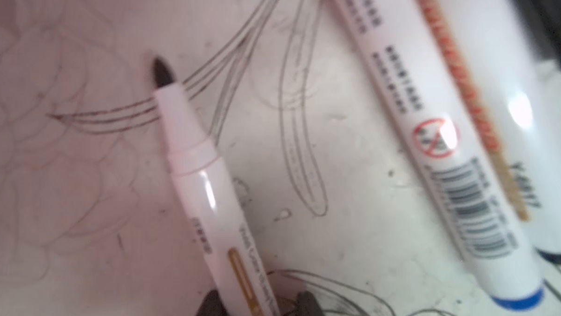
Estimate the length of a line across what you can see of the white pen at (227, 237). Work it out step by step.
Actual span ≈ 1.2 cm
Opposite edges: (201, 248), (248, 229)
Span in the image = √((248 - 201)² + (248 - 229)²) = 51 px
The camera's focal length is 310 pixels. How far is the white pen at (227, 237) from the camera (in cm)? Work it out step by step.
Distance from the camera = focal length × actual span / span in the image = 310 × 1.2 / 51 = 7.3 cm
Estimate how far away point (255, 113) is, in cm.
8.1
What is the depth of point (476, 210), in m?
0.069
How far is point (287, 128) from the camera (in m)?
0.081
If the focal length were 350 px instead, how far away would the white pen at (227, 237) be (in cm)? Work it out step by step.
Distance from the camera = focal length × actual span / span in the image = 350 × 1.2 / 51 = 8.2 cm
